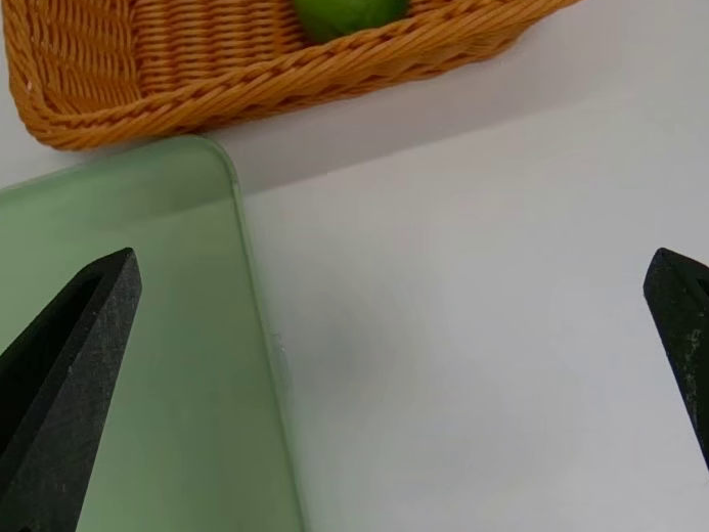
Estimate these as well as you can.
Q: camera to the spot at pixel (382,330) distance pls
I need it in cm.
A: about 35.5 cm
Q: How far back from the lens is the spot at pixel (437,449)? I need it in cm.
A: about 33.4 cm
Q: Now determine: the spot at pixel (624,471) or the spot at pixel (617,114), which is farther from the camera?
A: the spot at pixel (617,114)
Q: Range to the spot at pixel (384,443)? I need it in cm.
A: about 33.8 cm
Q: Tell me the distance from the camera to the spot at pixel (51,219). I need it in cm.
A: about 40.0 cm
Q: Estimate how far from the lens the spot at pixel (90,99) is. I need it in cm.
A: about 36.3 cm
